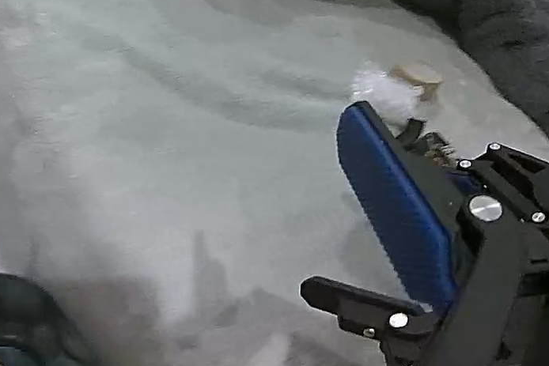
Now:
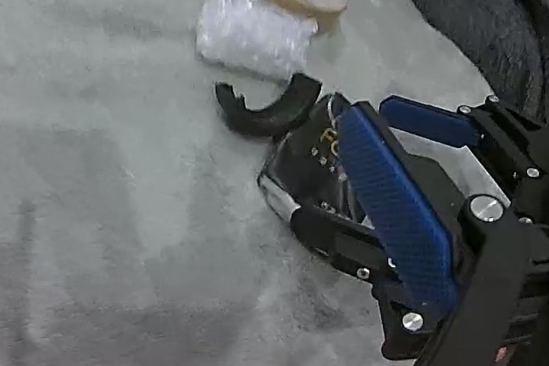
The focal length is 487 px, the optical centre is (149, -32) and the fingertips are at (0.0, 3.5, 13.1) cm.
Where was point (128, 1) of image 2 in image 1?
[307, 76]
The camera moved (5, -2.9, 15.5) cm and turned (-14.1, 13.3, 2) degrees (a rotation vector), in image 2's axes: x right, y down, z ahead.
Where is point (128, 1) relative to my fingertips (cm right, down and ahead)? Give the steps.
Match in image 1: (307, 76)
Lens distortion: too large to triangulate
Depth by eye ≈ 25.0 cm
Right of the camera = (x - centre x) * depth / focal length = (128 - 149) * 25.0 / 487 = -1.1 cm
Down from the camera = (y - centre y) * depth / focal length = (1 - (-32)) * 25.0 / 487 = 1.7 cm
Offset = (right, down, depth) - fingertips = (-1.1, 1.7, 25.0) - (0.0, 3.5, 13.1) = (-1.1, -1.8, 11.9) cm
Between the fingers? no
